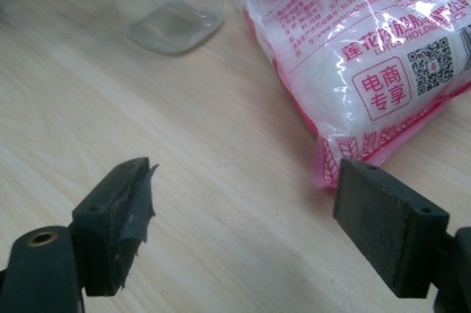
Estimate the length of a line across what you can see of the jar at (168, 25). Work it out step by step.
Real size: about 8.2 cm
Endpoints: (124, 25), (219, 25)
Apparent size = 219 - 124 = 95 px
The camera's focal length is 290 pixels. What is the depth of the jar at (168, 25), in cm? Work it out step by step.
Distance from the camera = focal length * real size / apparent size = 290 * 8.2 / 95 = 25.0 cm
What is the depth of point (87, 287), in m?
0.067
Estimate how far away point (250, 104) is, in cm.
18.6
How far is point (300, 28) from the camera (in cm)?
15.8
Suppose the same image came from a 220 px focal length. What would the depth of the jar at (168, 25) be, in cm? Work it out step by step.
Distance from the camera = focal length * real size / apparent size = 220 * 8.2 / 95 = 19.0 cm
